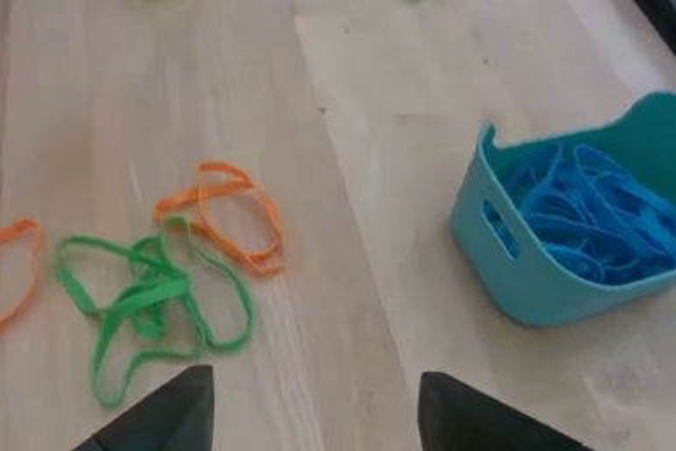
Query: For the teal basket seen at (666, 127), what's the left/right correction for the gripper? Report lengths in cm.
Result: 21.6 cm right
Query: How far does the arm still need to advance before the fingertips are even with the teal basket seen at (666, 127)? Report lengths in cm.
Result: roughly 23.8 cm
